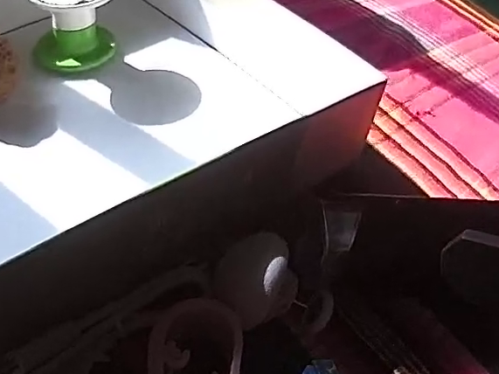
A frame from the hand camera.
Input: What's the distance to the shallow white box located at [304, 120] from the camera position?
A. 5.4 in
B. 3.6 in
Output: A
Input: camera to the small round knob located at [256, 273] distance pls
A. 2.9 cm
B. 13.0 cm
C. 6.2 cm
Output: B
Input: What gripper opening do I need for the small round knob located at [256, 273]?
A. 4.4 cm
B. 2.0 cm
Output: B
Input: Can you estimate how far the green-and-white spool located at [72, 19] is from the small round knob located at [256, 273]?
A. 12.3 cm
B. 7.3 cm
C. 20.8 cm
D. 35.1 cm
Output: A
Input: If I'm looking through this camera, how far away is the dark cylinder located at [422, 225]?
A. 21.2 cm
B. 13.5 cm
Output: B
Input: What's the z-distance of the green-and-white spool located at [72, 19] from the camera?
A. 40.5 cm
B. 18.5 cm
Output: B
